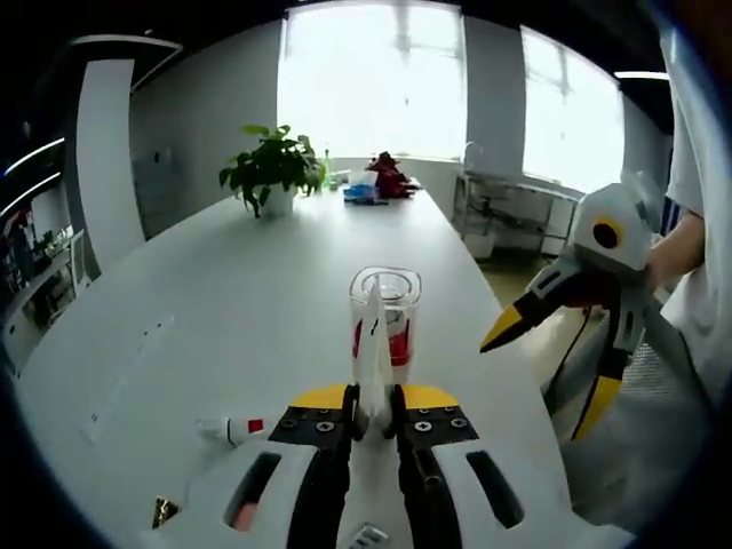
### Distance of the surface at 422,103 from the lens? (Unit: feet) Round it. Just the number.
6

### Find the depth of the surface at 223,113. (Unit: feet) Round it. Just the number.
6

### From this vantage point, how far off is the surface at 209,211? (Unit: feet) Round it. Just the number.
3

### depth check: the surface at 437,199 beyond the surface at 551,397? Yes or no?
yes

